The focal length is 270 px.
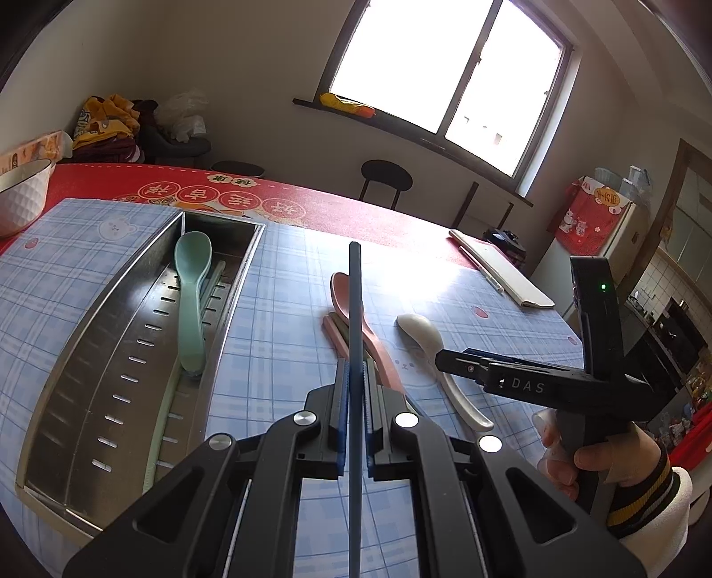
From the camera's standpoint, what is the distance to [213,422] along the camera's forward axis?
13.3cm

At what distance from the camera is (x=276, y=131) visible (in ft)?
3.284

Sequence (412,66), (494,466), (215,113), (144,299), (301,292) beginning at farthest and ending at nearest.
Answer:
(412,66) → (215,113) → (301,292) → (144,299) → (494,466)

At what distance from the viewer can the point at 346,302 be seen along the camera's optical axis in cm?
24.8

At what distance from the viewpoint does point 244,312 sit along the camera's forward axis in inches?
8.40

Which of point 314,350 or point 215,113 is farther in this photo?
point 215,113

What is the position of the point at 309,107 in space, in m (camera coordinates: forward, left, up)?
(0.969, 0.191, 0.810)

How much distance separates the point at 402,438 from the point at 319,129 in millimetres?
1249

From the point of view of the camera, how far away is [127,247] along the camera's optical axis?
0.703ft

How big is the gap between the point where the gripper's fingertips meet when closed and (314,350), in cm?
8.5

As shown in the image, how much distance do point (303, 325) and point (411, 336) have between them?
103 mm

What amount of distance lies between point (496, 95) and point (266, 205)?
164.2 centimetres

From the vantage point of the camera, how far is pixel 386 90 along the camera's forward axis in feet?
3.572

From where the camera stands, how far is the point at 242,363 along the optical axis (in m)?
0.175

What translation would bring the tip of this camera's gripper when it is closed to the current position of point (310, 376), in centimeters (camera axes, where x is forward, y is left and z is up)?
(5.8, 3.0, -2.3)

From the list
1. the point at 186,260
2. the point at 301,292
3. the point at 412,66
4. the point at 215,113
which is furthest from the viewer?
the point at 412,66

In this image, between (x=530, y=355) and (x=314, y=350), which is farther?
(x=530, y=355)

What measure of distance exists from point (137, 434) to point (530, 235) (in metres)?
2.127

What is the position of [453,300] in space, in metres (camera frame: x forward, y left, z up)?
(0.355, -0.135, -0.007)

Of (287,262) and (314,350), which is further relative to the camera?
(287,262)

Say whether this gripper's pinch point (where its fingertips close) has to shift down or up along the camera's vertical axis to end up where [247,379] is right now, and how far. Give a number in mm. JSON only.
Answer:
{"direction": "down", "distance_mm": 21}

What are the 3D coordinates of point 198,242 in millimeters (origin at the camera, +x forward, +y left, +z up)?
(225, 146, 51)

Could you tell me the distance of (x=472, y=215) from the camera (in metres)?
1.474

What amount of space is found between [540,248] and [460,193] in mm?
906

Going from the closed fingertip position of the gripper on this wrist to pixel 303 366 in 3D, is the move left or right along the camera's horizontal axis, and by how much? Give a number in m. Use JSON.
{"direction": "left", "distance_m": 0.037}

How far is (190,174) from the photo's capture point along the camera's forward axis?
16.56 inches

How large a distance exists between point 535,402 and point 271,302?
217 mm
